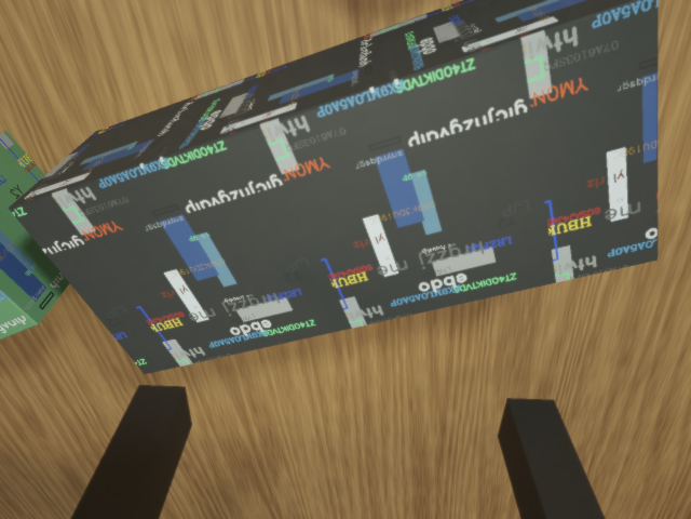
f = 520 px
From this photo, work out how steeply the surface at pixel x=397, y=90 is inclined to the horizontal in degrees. 0°
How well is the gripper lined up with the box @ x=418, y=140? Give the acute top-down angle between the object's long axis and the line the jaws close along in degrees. 20°
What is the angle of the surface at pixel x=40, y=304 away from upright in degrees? 0°
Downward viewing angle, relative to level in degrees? 54°
